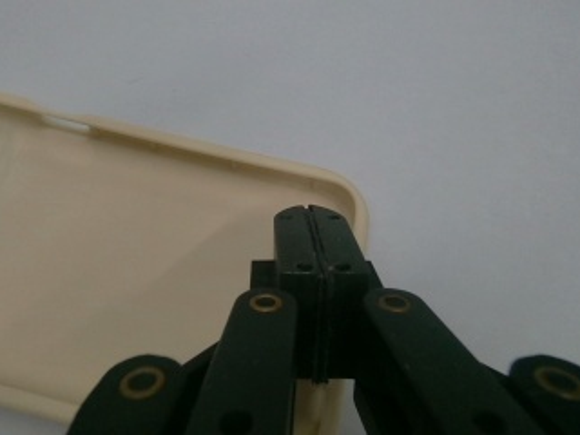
**So which is further, the point at (198, 75) or the point at (202, 338)? Tell me briefly.**
The point at (198, 75), I'd say.

**The point at (463, 95) to the point at (82, 207), how far in cm? Tell me briefly.**
Somewhere around 14.0 centimeters.

**What is the distance between the point at (42, 71) and the point at (102, 205), measured point to point in cm? Tell me briefly.**
It comes to 6.3 centimeters.

**Can you tell if the point at (82, 207) is closer to the camera than the point at (463, 95)? Reply YES or NO.**
YES

**How far would I have to move to get from the point at (202, 338) to the point at (125, 66) in a straight line in cm? Tell me briefly.**
roughly 10.6 centimeters

